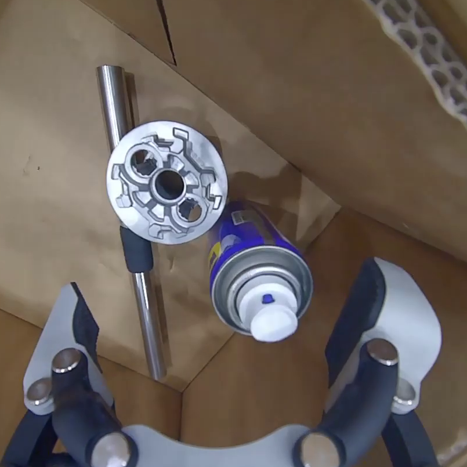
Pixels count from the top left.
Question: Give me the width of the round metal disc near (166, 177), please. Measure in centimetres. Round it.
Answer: 6 centimetres

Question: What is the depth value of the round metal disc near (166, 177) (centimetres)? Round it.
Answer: 15 centimetres

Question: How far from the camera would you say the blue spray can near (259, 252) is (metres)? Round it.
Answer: 0.12 metres

